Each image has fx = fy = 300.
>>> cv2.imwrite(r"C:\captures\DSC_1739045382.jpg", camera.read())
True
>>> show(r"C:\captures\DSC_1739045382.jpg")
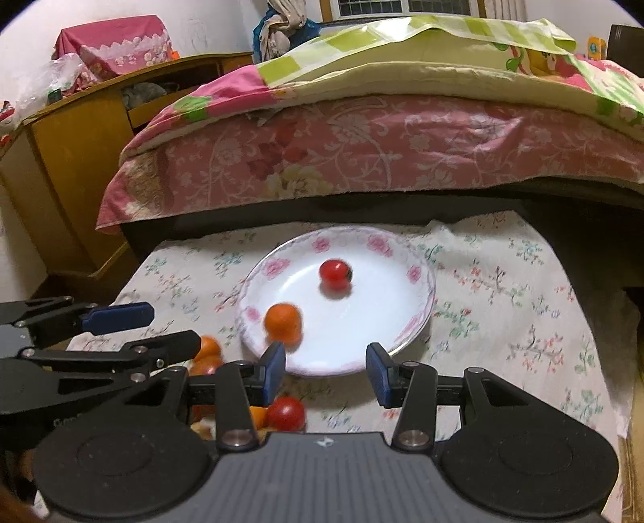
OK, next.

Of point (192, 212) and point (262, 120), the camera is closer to point (262, 120).
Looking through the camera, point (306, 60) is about 30.8 cm away.
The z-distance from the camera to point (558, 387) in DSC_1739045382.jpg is 17.6 cm.
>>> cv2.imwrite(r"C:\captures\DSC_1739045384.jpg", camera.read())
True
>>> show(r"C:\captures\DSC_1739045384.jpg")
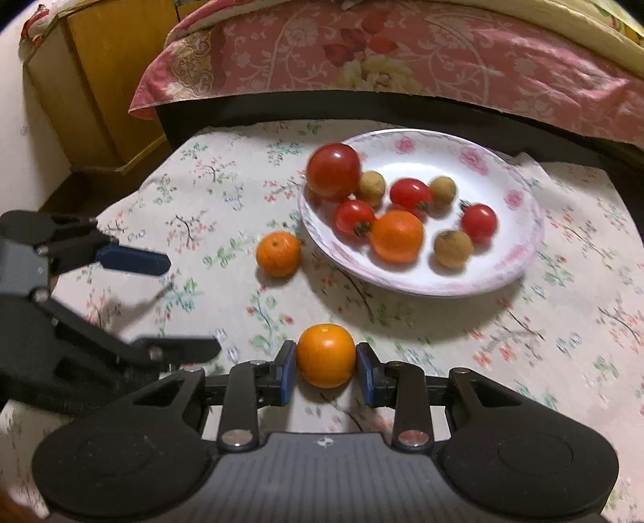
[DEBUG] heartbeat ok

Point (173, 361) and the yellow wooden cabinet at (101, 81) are 80.8 cm apart.
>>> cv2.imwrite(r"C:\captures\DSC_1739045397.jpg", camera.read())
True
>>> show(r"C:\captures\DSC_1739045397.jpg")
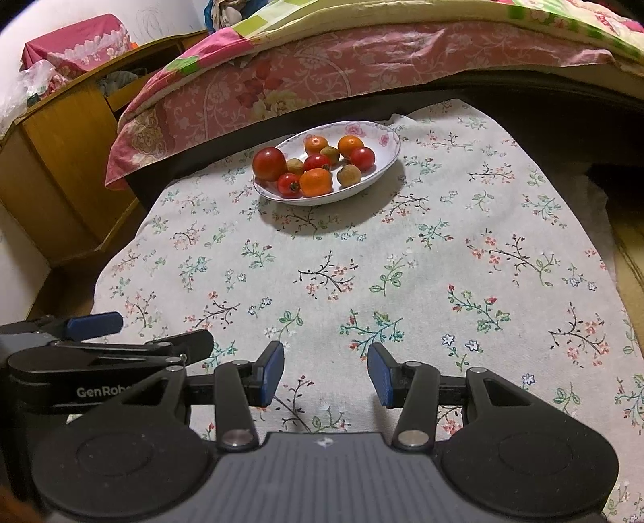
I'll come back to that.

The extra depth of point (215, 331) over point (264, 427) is 6.9 cm.
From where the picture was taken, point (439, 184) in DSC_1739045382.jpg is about 31.9 cm away.
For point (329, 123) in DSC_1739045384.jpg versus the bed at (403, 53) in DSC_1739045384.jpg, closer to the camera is the bed at (403, 53) in DSC_1739045384.jpg.
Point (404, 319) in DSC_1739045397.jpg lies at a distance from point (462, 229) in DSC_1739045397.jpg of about 10.1 cm.
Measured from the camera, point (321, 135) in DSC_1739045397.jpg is 39.6 cm away.
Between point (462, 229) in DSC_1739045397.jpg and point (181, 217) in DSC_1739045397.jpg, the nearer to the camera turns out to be point (462, 229) in DSC_1739045397.jpg.
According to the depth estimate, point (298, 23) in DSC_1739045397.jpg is 32.2 cm from the camera.
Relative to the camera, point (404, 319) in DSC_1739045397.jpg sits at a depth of 21.7 cm.
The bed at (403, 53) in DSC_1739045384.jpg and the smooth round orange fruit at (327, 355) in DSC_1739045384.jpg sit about 29.7 cm from each other.
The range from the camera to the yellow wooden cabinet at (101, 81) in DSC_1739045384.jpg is 47.3 cm.
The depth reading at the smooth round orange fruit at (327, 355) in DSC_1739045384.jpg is 13.2 cm.
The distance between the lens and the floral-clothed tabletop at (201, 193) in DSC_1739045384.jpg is 28.7 cm.
